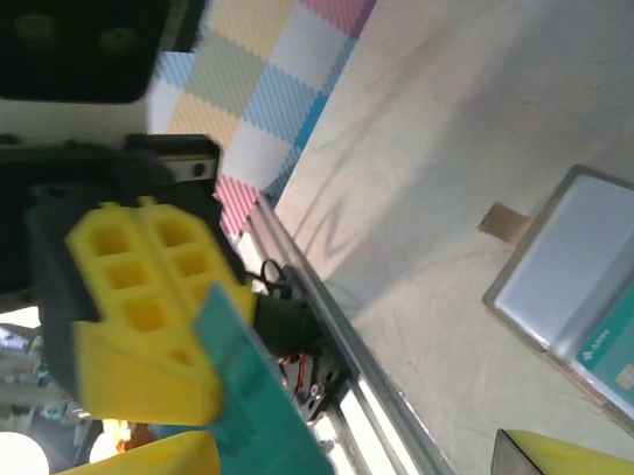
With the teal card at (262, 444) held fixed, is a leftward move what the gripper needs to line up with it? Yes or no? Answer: yes
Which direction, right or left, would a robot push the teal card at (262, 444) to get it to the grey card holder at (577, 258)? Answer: right
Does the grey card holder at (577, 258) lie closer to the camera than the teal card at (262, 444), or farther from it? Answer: farther
